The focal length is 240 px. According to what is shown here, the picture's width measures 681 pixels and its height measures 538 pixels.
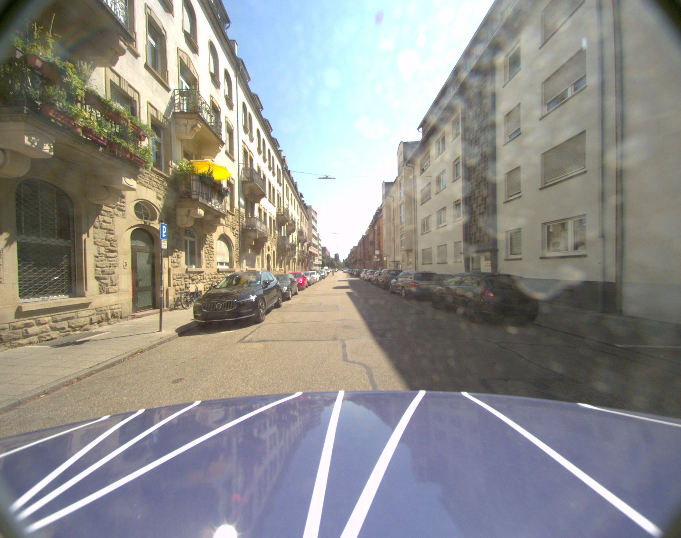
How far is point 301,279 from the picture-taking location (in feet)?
62.3

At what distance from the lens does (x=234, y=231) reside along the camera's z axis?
16.0m

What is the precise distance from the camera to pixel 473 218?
14.6 m

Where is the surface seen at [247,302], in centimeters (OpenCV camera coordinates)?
(-274, 90, 692)

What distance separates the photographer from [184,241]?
1100cm

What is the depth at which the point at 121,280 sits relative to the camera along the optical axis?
7.44 metres

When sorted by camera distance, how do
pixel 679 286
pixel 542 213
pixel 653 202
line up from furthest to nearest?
pixel 542 213 > pixel 653 202 > pixel 679 286

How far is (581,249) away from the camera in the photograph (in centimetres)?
854

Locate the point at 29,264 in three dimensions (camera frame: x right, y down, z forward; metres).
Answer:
(-7.00, -0.17, 5.37)

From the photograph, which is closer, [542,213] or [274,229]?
[542,213]

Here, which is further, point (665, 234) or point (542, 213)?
point (542, 213)

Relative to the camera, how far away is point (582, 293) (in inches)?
321

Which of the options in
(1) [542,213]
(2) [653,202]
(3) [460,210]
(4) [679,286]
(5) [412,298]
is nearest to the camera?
(4) [679,286]

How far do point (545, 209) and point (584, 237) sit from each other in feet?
5.54

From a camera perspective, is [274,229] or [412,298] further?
[274,229]

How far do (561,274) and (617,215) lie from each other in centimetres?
251

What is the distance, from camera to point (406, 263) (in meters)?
28.3

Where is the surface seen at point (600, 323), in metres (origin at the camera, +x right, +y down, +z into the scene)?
(7.30, 1.46, 6.75)

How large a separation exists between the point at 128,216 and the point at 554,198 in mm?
15009

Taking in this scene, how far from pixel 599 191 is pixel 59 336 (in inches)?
608

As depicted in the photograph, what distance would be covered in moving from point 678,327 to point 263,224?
2057 cm

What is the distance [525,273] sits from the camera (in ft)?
34.5

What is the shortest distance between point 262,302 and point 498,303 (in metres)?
6.82
